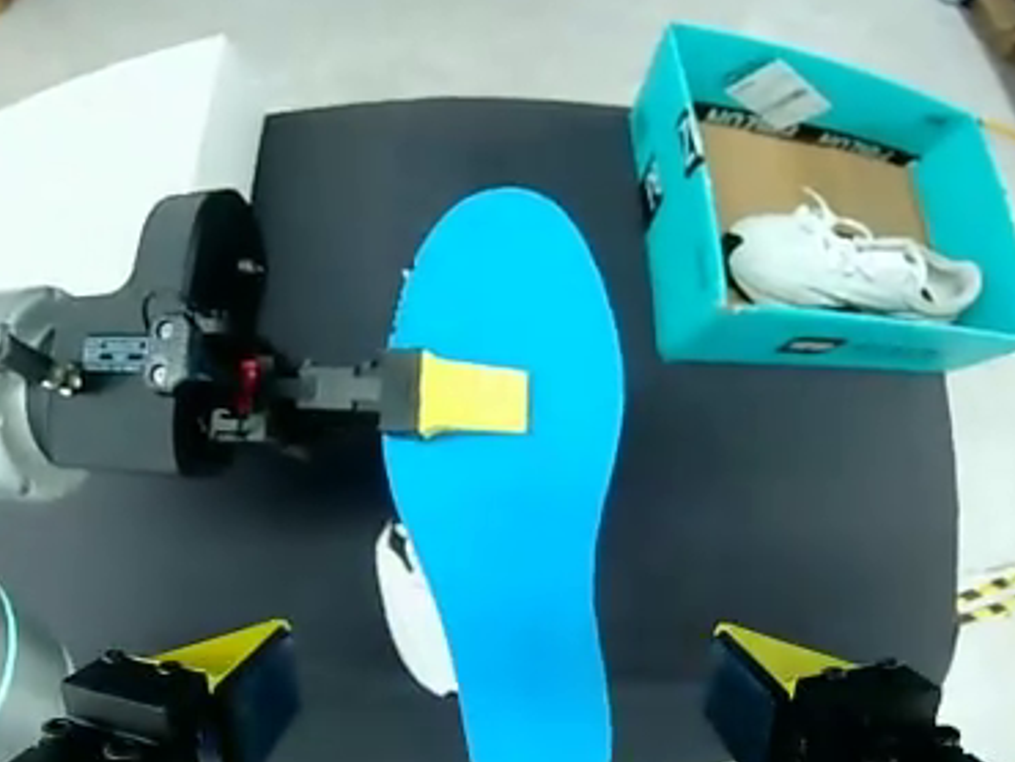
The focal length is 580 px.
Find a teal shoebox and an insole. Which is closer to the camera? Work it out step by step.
Teal shoebox: at (742, 124), depth: about 55.8 cm
Insole: at (506, 289), depth: about 21.5 cm
Depths: 21.5 < 55.8
Closer: insole
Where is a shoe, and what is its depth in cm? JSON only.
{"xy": [810, 256], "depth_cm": 47.8}
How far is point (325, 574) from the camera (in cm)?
49.7
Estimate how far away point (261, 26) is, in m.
1.419
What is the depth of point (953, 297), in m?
0.451
